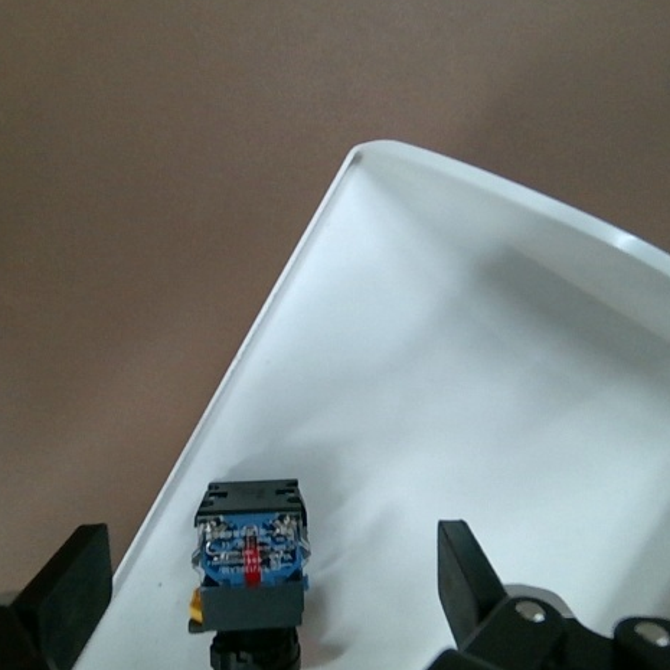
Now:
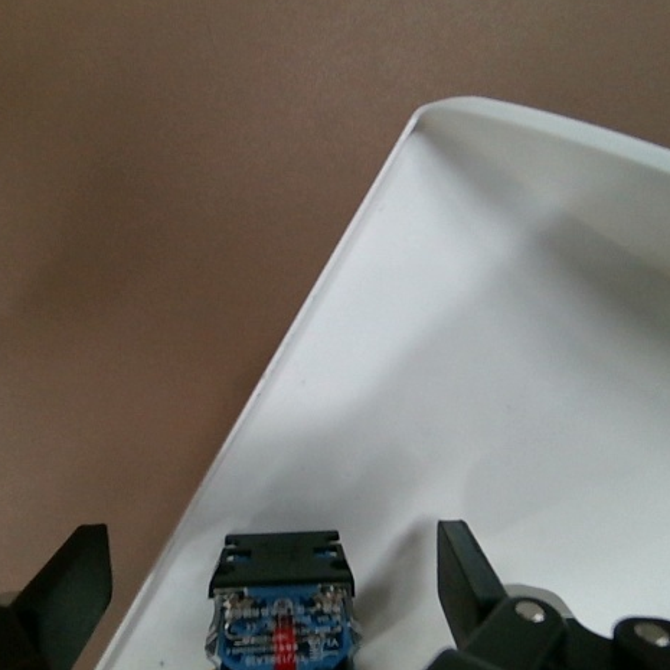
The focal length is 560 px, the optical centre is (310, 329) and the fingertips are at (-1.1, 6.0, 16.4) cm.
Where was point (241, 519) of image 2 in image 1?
[220, 469]
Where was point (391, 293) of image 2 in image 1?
[339, 293]
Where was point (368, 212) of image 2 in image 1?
[319, 228]
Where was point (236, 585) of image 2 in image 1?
[215, 513]
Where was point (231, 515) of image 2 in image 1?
[212, 465]
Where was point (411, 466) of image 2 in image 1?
[358, 429]
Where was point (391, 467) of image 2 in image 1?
[342, 430]
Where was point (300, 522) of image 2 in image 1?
[268, 471]
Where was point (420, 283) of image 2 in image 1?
[363, 286]
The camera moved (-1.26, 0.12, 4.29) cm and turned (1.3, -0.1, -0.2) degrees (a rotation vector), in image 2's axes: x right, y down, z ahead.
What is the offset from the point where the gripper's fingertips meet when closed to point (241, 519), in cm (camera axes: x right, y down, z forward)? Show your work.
Match in image 1: (220, 469)
Lens distortion: small
Corrected for the turn = (220, 469) rotated by (-1.3, 0.1, 0.2) degrees = (220, 482)
Parallax in y = 482 − 519 = -37 px
Pixels from centre = 482 − 329 = 153 px
Depth = (focal length × move down − pixels from centre × move ahead) / parallax = (560 × 0.12 − 153 × 4.29) / (-37) = (67.2 − 656.37) / (-37) = -589.17 / (-37) = 15.9 cm
Right of the camera = (x − centre x) × depth / focal length = (241 − 310) × 15.9 / 560 = -2.0 cm
Down from the camera = (y − centre y) × depth / focal length = (519 − 329) × 15.9 / 560 = 5.4 cm
From the fingertips = (right, down, depth) − fingertips = (-2.0, 5.4, 15.9) − (-1.1, 6.0, 16.4) = (-0.9, -0.6, -0.5) cm
Would closing now pinch that exact spot? yes
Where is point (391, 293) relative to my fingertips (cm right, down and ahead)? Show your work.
Match in image 1: (339, 293)
Lens distortion: small
Corrected for the turn = (339, 293) rotated by (-1.3, 0.1, 0.2) degrees = (340, 306)
Parallax in x = 340 − 391 = -51 px
Pixels from centre = 340 − 310 = 30 px
Depth = (focal length × move right − pixels from centre × move ahead) / parallax = (560 × (-1.26) − 30 × 4.29) / (-51) = (-705.6 − 128.7) / (-51) = -834.3 / (-51) = 16.4 cm
Right of the camera = (x − centre x) × depth / focal length = (391 − 310) × 16.4 / 560 = 2.4 cm
Down from the camera = (y − centre y) × depth / focal length = (293 − 329) × 16.4 / 560 = -1.1 cm
From the fingertips = (right, down, depth) − fingertips = (2.4, -1.1, 16.4) − (-1.1, 6.0, 16.4) = (3.5, -7.1, 0.0) cm
Would closing now pinch that exact spot? no
